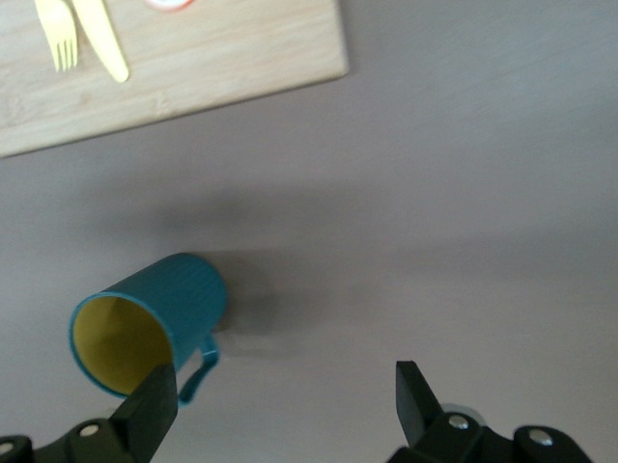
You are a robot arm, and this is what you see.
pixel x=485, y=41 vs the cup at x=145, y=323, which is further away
The cup at x=145, y=323.

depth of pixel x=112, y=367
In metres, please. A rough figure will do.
Approx. 0.27 metres.

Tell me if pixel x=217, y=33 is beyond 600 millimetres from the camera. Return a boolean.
False

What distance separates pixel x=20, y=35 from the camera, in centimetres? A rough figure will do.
Approx. 28 centimetres.

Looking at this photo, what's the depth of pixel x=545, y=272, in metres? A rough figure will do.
Approx. 0.28 metres.

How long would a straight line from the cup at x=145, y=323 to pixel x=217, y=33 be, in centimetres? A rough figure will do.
Approx. 24 centimetres.

